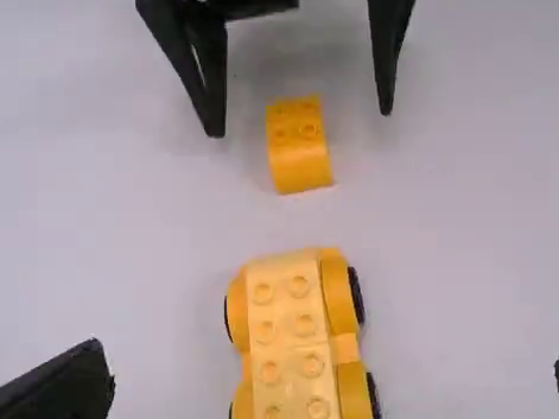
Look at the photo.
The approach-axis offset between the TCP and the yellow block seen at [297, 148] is 16.5 centimeters.
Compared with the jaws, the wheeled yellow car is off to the left.
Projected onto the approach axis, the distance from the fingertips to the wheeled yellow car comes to 4.9 centimeters.
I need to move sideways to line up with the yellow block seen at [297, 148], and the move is 2.0 centimeters left.
